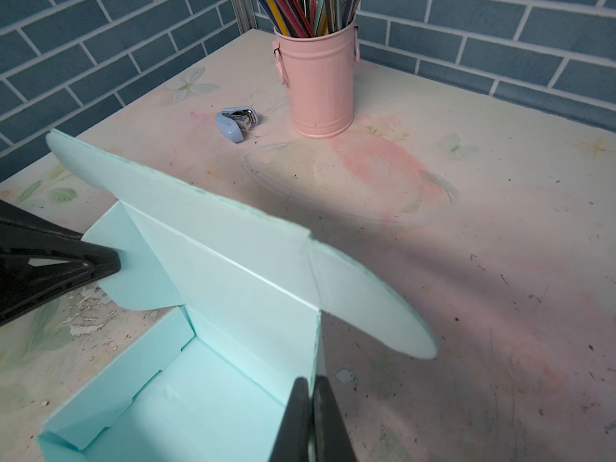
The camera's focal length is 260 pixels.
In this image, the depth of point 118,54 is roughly 51.0 centimeters.
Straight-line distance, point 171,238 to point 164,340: 11.9 centimeters.
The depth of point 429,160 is 32.8 centimeters.
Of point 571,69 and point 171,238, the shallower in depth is point 171,238.
